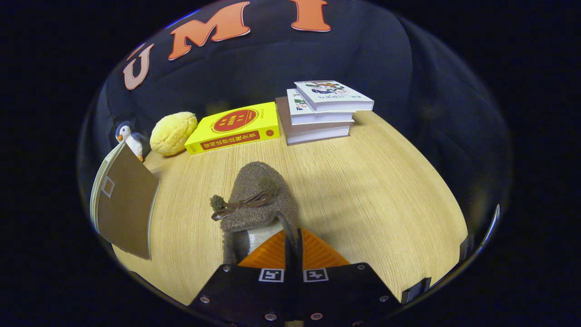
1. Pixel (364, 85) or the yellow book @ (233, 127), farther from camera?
Pixel (364, 85).
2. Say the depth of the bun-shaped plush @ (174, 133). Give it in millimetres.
Maybe 291 mm.
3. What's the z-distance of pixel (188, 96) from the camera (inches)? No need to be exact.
Pixel (188, 96) sits about 17 in away.
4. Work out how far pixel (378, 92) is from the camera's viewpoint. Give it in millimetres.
544 mm, roughly.
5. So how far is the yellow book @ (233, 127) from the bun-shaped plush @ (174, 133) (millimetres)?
Estimated: 179 mm.
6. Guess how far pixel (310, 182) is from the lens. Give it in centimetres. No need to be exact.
That's 25 cm.
